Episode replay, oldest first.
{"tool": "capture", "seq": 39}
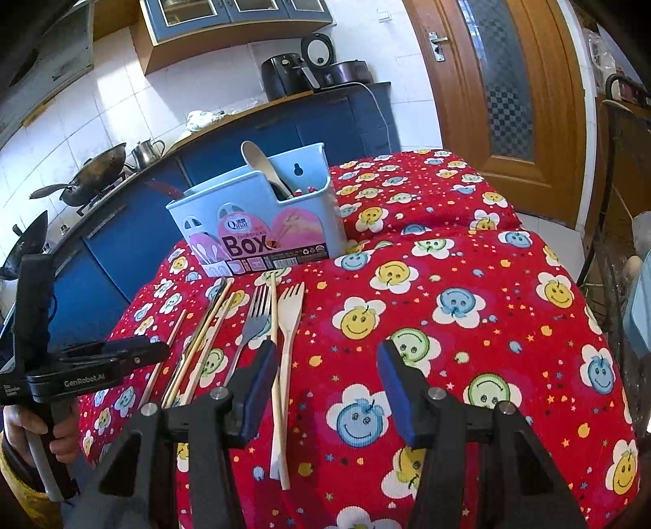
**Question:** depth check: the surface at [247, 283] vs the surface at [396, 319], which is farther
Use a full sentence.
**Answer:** Depth comparison of the surface at [247, 283] and the surface at [396, 319]: the farther is the surface at [247, 283].

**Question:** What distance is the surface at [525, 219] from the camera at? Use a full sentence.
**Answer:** The distance from the camera to the surface at [525, 219] is 40.3 inches.

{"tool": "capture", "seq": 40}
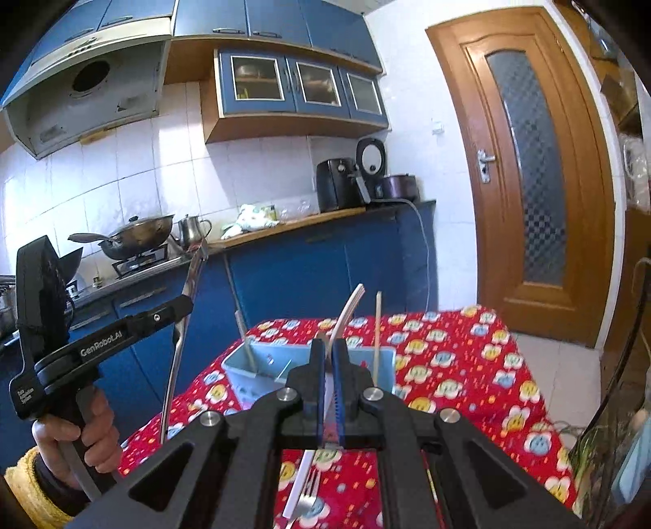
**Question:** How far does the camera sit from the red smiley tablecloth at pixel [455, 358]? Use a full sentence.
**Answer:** Along the camera's viewing axis, the red smiley tablecloth at pixel [455, 358] is 13.7 inches out.

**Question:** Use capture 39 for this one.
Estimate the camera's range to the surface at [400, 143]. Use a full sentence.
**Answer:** The surface at [400, 143] has a depth from the camera of 53.4 inches.

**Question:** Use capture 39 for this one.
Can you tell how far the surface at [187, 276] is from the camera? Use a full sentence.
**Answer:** The camera sees the surface at [187, 276] at a depth of 13.9 inches.

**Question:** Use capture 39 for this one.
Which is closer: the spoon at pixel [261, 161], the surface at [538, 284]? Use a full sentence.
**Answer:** Depth-wise, of the spoon at pixel [261, 161] and the surface at [538, 284], the nearer is the surface at [538, 284].

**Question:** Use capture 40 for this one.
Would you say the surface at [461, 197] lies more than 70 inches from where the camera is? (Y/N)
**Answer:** N

